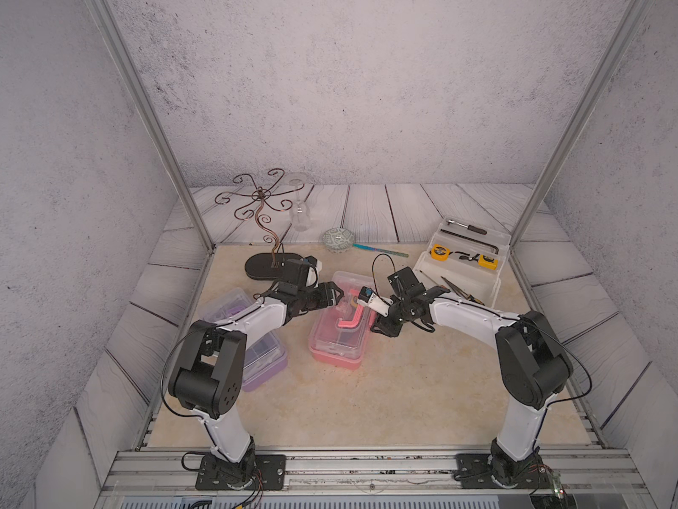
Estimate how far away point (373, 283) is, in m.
0.83
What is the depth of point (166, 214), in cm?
99.7
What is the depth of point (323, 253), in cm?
119.6
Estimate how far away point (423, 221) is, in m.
1.20
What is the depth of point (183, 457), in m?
0.73
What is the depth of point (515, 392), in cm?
52.1
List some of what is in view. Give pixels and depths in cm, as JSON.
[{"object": "black silver ratchet tool", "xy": [449, 221], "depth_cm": 114.0}, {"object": "yellow tape measure", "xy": [493, 265], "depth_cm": 103.5}, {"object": "clear glass bottle", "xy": [300, 215], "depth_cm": 106.4}, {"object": "long black hex key", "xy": [496, 248], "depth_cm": 106.0}, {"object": "yellow tape measure", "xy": [440, 253], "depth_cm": 107.5}, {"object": "brown metal jewelry stand", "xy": [272, 264], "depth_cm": 114.4}]
